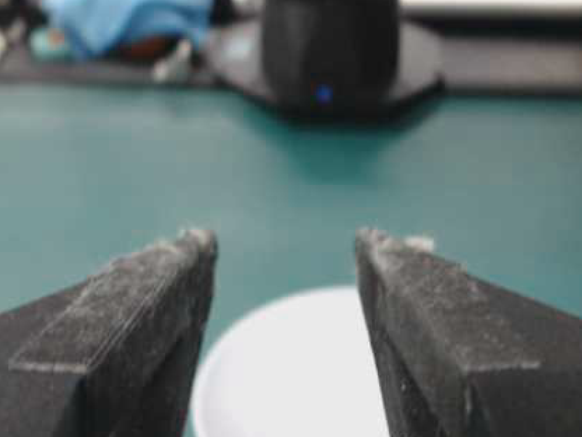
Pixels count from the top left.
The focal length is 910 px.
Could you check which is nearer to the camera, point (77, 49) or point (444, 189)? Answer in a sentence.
Point (444, 189) is the nearer one.
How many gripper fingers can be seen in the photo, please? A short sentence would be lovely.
There are two gripper fingers in view.
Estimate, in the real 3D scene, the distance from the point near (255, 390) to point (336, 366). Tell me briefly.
Just about 49 millimetres.
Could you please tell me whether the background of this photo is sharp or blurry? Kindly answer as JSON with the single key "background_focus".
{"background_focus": "blurry"}
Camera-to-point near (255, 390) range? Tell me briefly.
447 millimetres from the camera.
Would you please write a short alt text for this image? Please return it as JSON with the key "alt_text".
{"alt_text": "Two dark gripper fingers reach over a white round object on a teal surface, with a blurry black object and a light blue item in the background."}
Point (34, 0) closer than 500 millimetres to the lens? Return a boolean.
False
